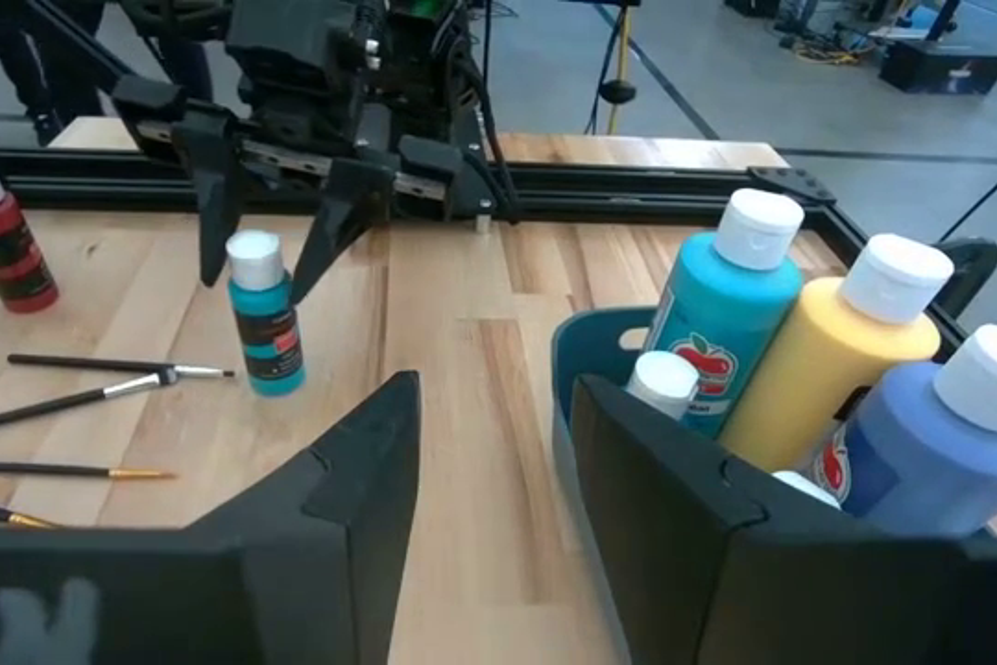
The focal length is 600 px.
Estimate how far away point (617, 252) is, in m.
0.498
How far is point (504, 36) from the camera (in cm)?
374.4
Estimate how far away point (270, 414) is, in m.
0.349
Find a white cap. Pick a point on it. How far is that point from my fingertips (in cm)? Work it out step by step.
Where the fingertips would meet: at (507, 437), depth ≈ 10.9 cm
White cap: at (900, 274), depth ≈ 20.5 cm
Forward = object depth - fingertip depth = 20.5 - 10.9 = 9.6 cm
Right of the fingertips ≈ 14.5 cm
Down from the fingertips ≈ -4.0 cm
Total distance = √(forward² + right² + down²) = √(9.6² + 14.5² + (-4.0)²) = 17.8 cm
